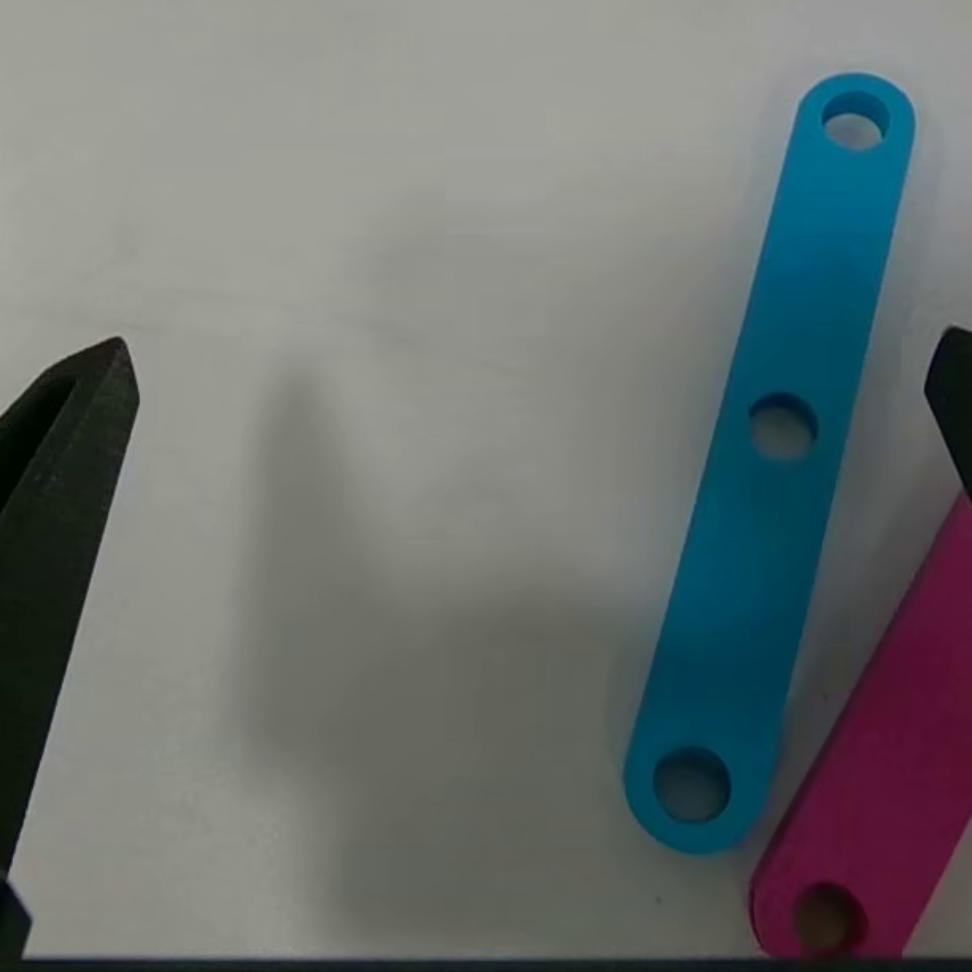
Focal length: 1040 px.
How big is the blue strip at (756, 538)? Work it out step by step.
Actual size ≈ 11.7 cm
Edge pixels: (679, 848), (872, 76)
Size in pixels = √((872 - 679)² + (848 - 76)²) = 796 px
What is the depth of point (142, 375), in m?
0.173
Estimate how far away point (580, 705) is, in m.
0.147
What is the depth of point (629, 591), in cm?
15.0
